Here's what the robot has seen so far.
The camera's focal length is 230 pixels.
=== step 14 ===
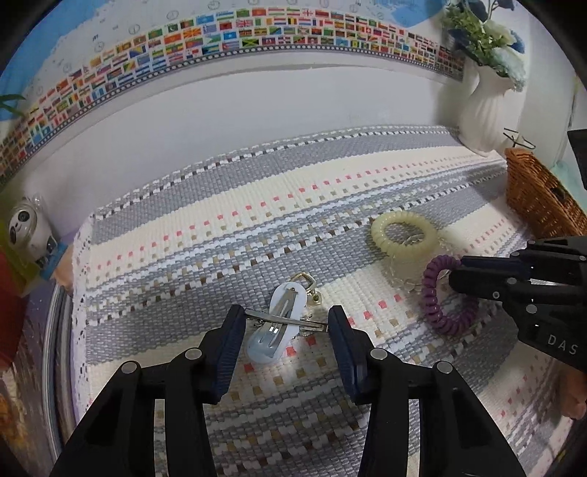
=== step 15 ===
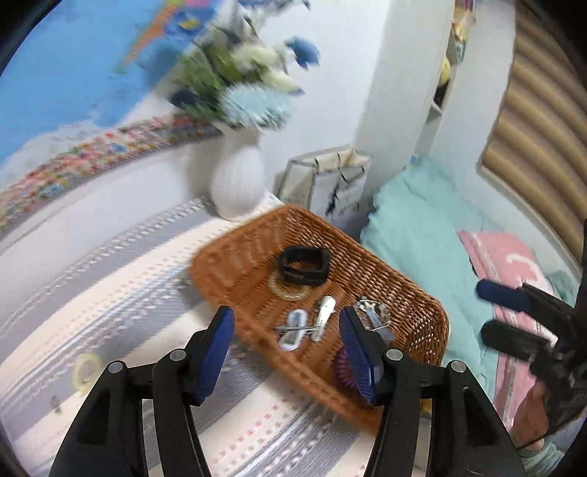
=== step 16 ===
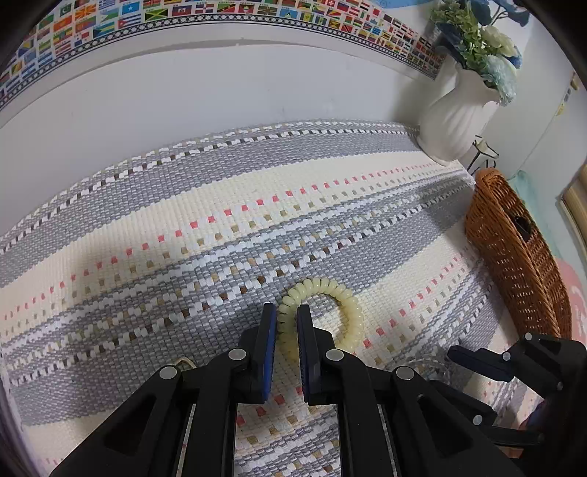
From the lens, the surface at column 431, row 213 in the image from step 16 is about 21.5 centimetres away.
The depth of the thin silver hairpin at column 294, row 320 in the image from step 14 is 12.2 centimetres.
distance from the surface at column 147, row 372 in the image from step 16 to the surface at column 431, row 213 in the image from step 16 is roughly 28.9 centimetres
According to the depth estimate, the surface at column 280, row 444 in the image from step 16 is 8.9 centimetres from the camera.
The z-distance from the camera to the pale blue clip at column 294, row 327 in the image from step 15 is 23.8 centimetres.
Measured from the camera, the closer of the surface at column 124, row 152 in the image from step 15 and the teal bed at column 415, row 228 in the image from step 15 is the surface at column 124, row 152 in the image from step 15.
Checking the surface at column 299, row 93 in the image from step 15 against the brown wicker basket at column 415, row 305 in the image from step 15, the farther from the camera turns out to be the surface at column 299, row 93 in the image from step 15.
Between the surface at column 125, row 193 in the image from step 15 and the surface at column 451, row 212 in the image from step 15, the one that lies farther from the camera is the surface at column 451, row 212 in the image from step 15.
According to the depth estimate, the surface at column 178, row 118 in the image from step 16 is 16.1 centimetres from the camera.
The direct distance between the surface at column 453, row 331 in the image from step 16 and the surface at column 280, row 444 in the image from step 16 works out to 15.5 centimetres.
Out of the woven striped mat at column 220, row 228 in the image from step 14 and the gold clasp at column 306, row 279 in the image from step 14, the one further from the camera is the woven striped mat.
